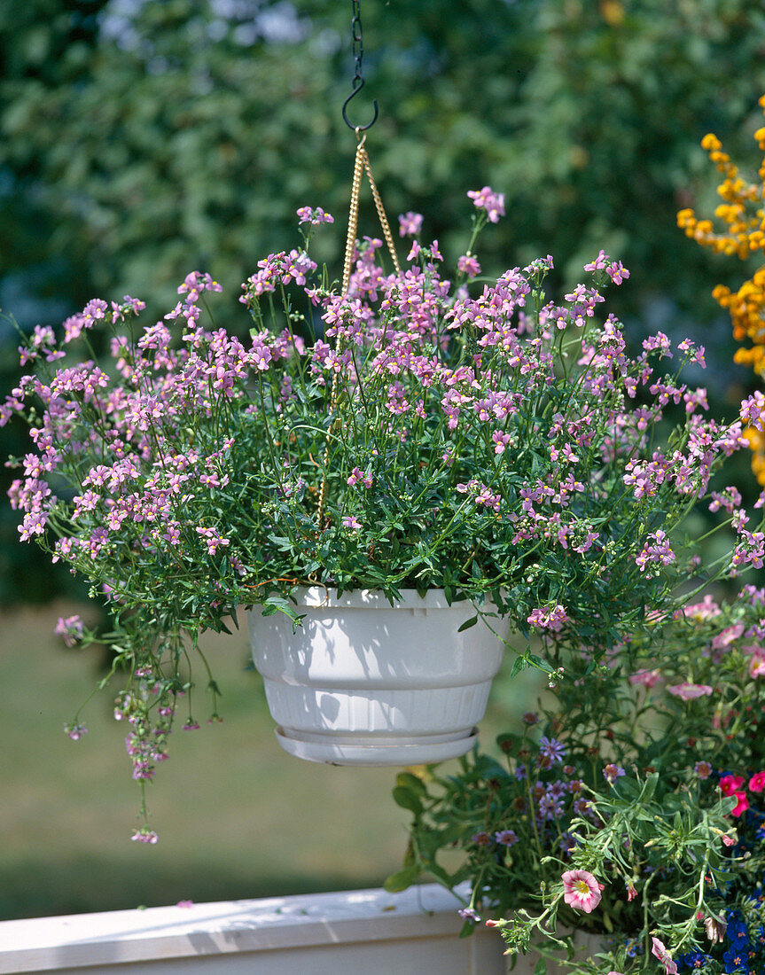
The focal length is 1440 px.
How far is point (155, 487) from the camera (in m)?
1.413
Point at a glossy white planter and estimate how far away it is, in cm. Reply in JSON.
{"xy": [375, 675], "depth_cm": 144.2}
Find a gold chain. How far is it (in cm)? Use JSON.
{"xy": [348, 269], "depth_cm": 147.5}
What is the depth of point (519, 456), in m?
1.443
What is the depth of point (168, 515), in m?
1.426
